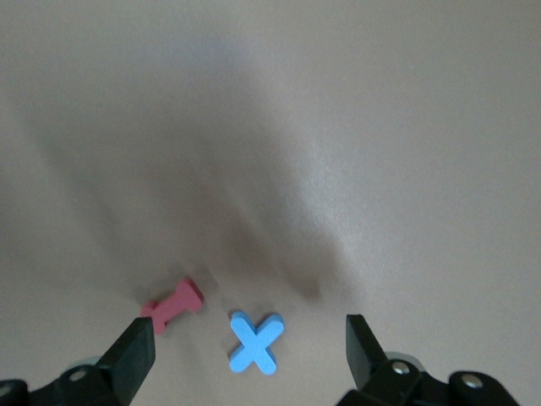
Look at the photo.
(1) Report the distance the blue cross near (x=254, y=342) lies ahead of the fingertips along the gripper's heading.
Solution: 1 centimetre
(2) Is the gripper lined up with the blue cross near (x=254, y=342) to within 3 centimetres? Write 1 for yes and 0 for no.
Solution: 1
